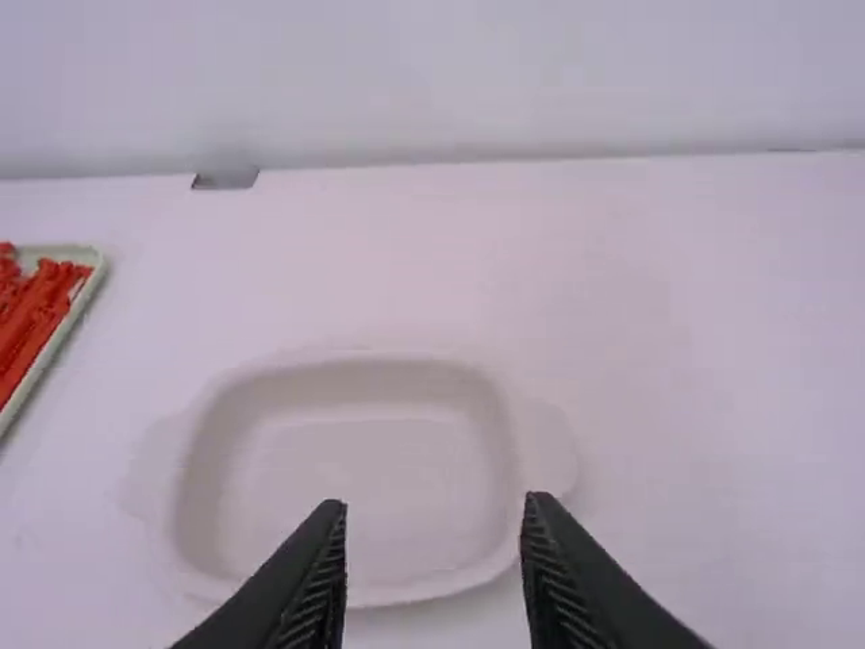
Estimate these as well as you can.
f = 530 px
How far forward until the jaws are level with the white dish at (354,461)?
7.3 inches
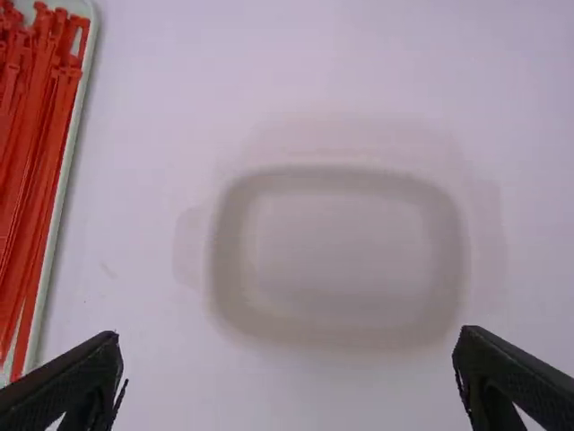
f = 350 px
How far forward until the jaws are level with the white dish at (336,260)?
7.0 inches
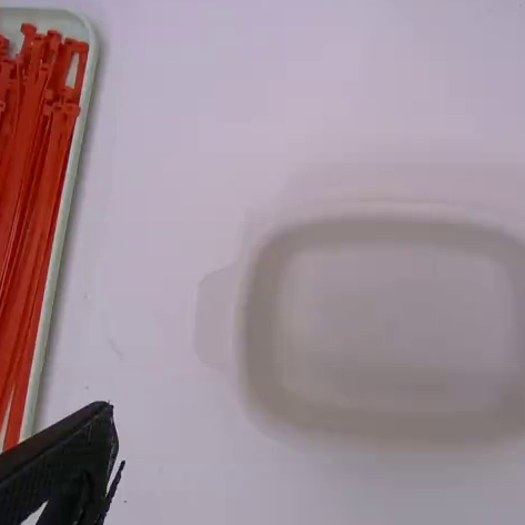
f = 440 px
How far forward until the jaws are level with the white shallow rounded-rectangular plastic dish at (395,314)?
7.0 inches
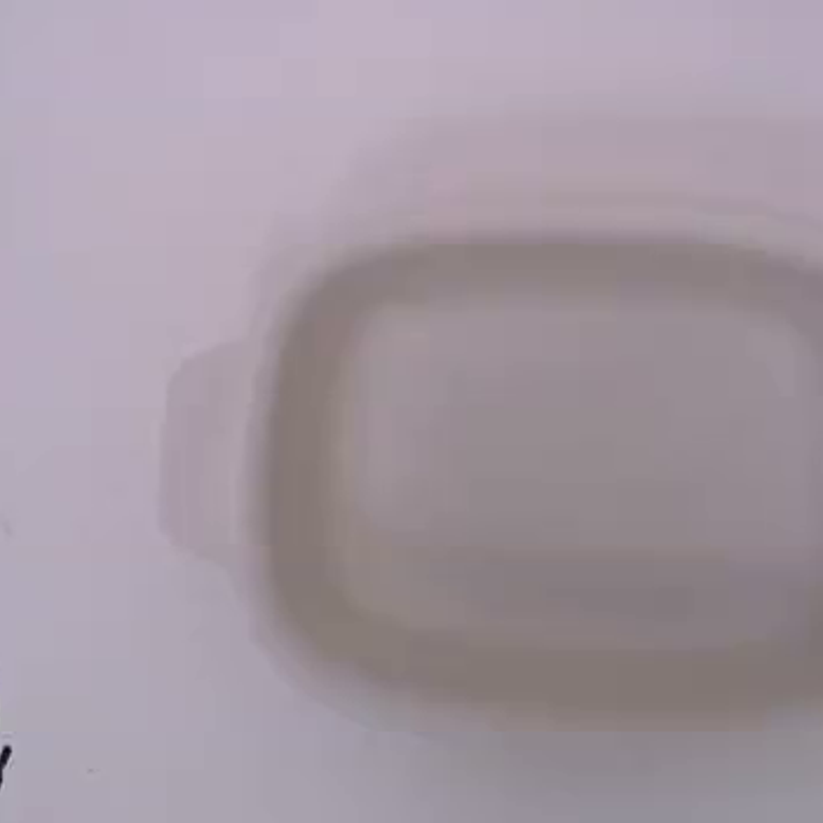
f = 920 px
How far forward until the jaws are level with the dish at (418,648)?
5.8 inches
